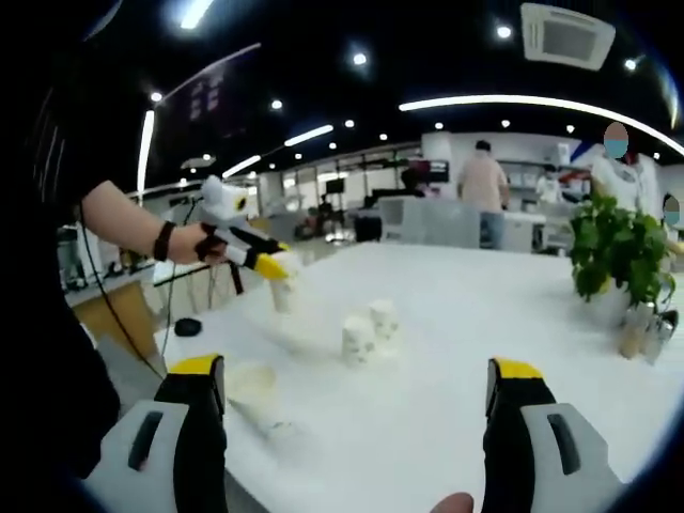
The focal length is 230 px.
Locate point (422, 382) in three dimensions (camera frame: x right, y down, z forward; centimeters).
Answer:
(10.8, 19.1, 30.9)

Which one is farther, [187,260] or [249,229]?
[249,229]

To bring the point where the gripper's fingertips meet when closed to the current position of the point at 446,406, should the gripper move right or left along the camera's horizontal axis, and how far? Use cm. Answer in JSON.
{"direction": "right", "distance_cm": 11.8}

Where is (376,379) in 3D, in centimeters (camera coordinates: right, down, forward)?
(3.7, 19.2, 32.8)

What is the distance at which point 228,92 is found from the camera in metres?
0.484

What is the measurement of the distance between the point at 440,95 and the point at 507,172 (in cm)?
213.7

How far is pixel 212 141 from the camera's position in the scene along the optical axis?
0.547 m

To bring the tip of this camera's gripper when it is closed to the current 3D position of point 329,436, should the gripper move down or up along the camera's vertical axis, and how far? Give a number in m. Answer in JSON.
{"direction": "down", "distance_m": 0.171}

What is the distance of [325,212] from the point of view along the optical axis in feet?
19.145

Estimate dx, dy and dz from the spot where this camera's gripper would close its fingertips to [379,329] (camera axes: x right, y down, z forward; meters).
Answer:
(0.036, 0.070, 0.269)

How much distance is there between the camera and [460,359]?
0.343 meters

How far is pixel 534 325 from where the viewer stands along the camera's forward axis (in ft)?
1.231

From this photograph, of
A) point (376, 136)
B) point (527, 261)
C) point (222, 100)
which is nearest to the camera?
point (222, 100)

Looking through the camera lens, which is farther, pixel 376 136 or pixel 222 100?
pixel 376 136

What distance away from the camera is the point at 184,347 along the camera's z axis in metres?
0.403

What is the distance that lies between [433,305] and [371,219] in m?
4.208

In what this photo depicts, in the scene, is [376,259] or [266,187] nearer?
[376,259]

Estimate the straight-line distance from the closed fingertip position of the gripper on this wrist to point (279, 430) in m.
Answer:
0.210

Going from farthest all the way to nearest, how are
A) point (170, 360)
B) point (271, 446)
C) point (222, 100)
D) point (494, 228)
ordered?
point (494, 228) → point (222, 100) → point (170, 360) → point (271, 446)

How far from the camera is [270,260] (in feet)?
1.006

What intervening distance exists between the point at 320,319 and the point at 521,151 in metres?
5.194

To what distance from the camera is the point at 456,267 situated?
0.805m

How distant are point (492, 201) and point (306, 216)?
4.637 meters

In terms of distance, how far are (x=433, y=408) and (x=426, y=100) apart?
151.67 inches

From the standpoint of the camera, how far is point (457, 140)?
4.221 m

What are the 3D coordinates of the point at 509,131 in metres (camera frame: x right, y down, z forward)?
(3.325, -2.759, 3.420)

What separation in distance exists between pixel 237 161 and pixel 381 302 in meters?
6.029
